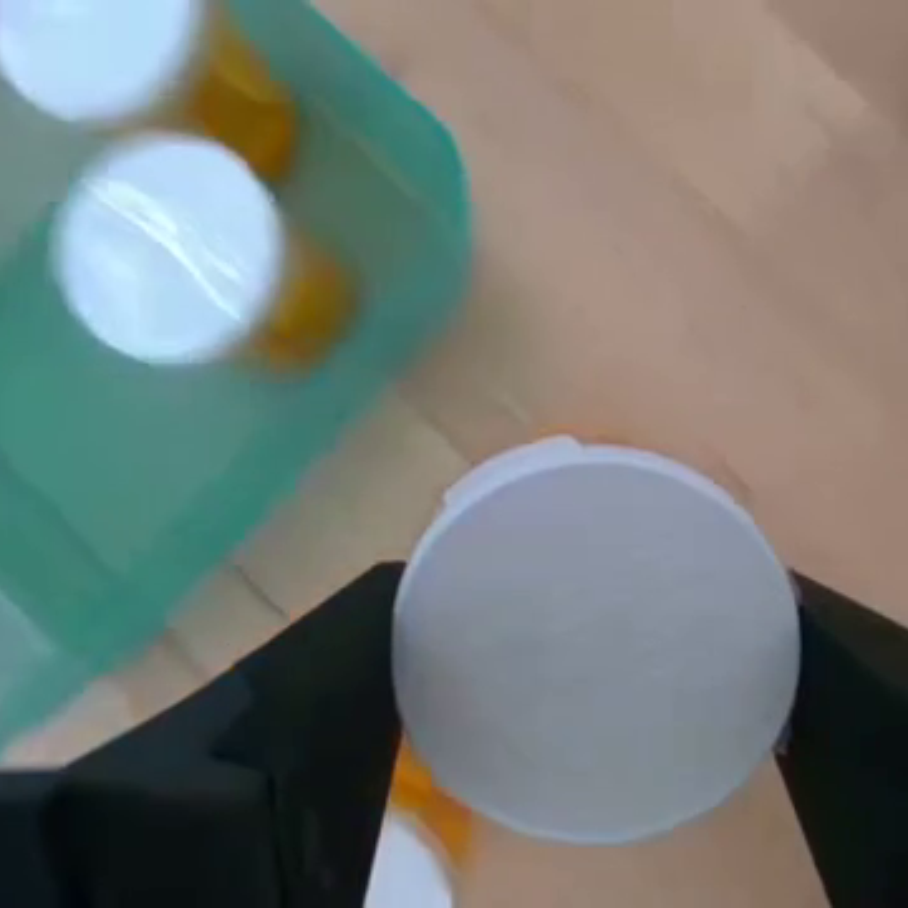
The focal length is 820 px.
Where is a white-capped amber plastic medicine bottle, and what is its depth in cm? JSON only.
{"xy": [593, 639], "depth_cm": 8.6}
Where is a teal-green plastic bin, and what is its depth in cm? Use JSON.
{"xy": [11, 541], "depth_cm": 23.8}
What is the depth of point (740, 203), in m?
0.216
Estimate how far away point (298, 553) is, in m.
0.229
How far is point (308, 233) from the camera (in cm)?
22.9
